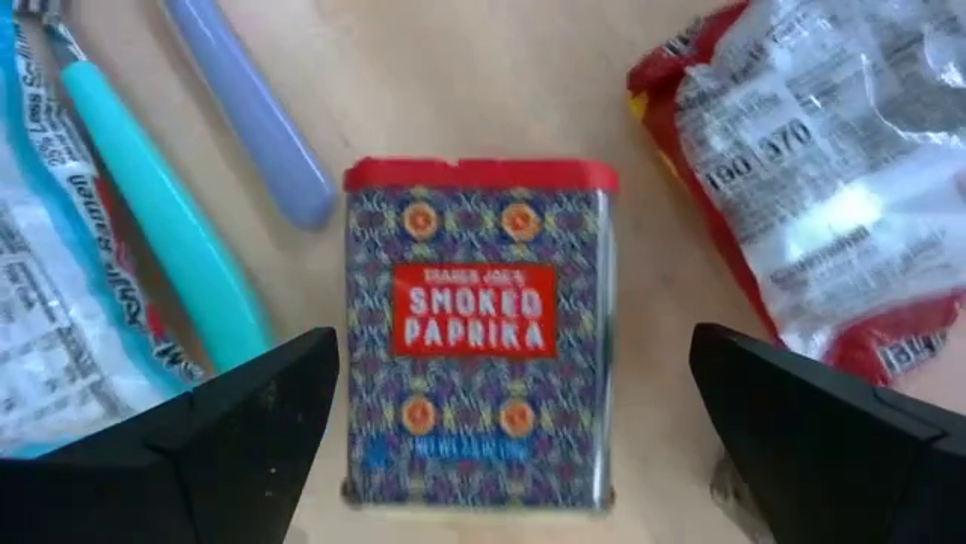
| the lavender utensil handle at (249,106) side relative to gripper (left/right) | left |
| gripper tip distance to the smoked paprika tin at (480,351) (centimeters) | 1.1 |
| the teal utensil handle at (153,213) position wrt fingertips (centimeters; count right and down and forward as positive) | -11.0, -1.9, 4.9 |
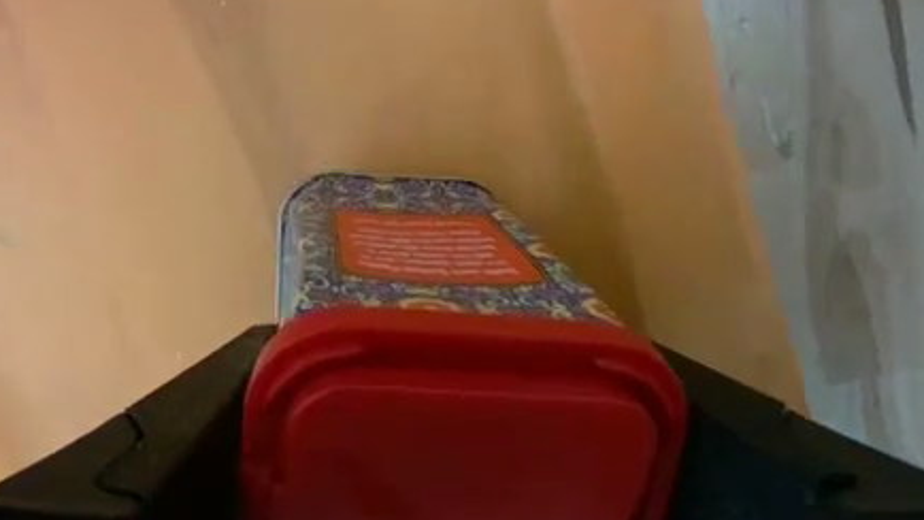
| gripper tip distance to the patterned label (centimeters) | 1.9 |
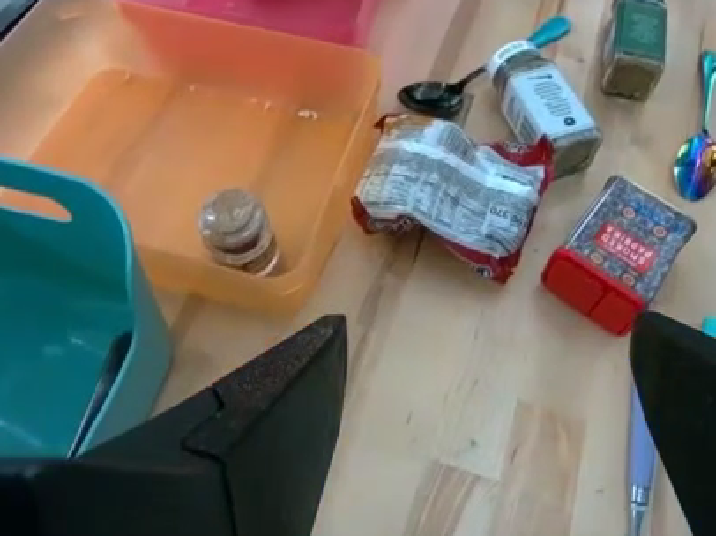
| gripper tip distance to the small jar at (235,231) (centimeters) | 26.1 |
